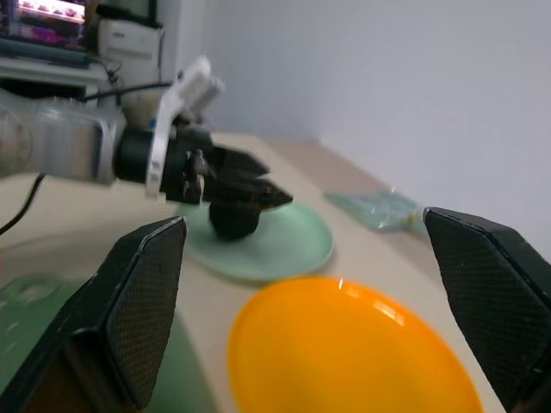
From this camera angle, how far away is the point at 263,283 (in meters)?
0.352

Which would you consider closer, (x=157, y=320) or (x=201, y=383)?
(x=157, y=320)

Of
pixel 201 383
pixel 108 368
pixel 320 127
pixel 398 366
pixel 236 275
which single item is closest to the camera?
pixel 108 368

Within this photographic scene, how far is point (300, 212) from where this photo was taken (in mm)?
478

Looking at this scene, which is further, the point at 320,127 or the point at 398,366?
the point at 320,127

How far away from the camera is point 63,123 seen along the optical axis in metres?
0.248

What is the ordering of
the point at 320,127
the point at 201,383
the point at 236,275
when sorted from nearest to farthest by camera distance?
the point at 201,383 < the point at 236,275 < the point at 320,127

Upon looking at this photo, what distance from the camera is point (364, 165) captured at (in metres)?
0.742

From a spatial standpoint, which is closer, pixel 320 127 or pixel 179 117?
pixel 179 117

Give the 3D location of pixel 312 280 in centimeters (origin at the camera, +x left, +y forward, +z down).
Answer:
(-4.3, 35.1, 7.8)

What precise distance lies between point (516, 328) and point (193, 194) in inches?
10.00

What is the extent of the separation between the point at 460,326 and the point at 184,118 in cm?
25.8

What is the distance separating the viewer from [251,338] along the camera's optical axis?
281mm

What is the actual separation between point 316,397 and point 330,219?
0.298 m

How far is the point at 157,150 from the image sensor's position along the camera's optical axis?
26.5cm

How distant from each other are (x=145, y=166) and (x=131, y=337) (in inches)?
9.00

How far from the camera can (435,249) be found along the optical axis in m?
0.095

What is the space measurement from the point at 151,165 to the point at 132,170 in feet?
0.068

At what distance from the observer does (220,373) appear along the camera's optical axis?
25.2 centimetres

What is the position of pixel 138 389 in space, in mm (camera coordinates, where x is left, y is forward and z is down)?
(26, 67, 36)

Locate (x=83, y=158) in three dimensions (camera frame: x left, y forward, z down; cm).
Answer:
(14.5, 25.9, -3.6)

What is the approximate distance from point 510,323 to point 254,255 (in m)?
0.331

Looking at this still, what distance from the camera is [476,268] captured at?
0.250 ft
